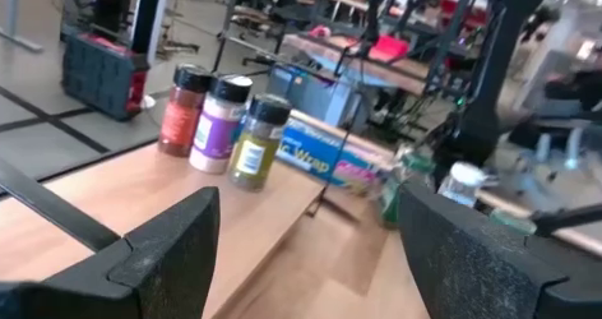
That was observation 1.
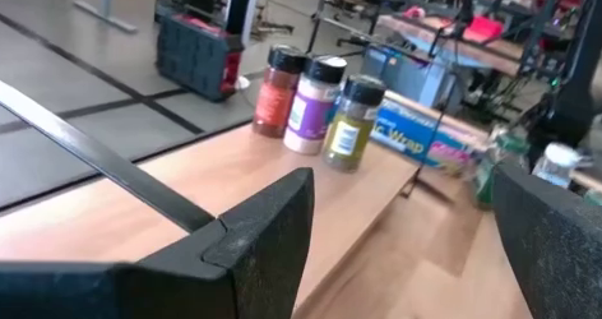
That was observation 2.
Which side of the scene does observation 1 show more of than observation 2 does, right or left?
Right.
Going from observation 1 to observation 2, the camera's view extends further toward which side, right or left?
Left.
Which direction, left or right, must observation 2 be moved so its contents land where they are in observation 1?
Left.
